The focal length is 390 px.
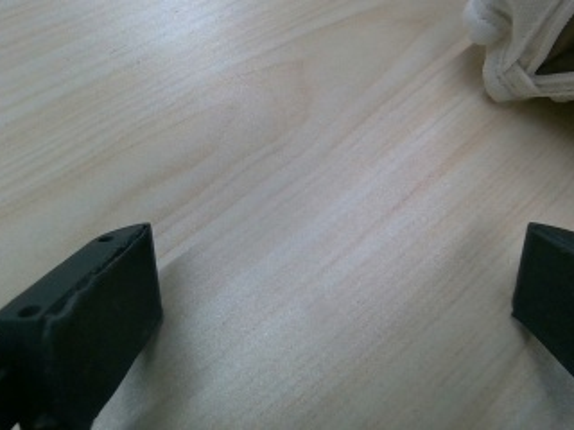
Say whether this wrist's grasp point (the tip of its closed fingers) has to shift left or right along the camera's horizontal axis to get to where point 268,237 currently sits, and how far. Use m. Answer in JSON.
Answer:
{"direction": "left", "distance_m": 0.018}

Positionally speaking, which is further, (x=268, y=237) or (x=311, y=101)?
(x=311, y=101)

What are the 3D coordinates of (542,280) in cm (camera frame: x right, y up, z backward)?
(4.8, -1.2, -7.2)

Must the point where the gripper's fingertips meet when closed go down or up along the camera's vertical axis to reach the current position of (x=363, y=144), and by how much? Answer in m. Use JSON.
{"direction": "up", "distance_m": 0.030}

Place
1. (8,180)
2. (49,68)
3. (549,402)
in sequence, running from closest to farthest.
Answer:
(549,402)
(8,180)
(49,68)

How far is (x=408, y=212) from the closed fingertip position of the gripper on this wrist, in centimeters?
2.4

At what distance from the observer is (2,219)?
0.115 m

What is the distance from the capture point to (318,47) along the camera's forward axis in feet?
0.479

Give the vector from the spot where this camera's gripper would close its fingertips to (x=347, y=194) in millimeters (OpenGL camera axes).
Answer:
(5, 14, -3)

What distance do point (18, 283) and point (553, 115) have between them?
6.79 inches

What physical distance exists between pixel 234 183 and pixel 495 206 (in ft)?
0.258

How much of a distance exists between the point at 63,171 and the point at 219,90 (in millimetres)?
57

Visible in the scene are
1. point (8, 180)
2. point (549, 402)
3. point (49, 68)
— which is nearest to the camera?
point (549, 402)

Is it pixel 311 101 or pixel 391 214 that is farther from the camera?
pixel 311 101

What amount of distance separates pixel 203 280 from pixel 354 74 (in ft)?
0.293

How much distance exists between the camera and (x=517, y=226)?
0.363ft

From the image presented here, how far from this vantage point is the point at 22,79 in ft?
0.462

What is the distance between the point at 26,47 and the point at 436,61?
15.4 cm

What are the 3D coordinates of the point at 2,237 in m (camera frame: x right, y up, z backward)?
(-0.081, -0.006, -0.112)

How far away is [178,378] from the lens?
9.4cm

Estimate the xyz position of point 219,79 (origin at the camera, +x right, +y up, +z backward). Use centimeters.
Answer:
(-2.4, 4.8, -13.9)

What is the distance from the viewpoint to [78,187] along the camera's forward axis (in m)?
0.119

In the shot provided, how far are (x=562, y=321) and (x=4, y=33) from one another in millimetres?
201

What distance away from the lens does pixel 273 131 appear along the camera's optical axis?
0.128m

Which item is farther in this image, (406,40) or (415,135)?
(406,40)

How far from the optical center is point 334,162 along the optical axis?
0.122 meters

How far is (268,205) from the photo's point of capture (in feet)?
0.379
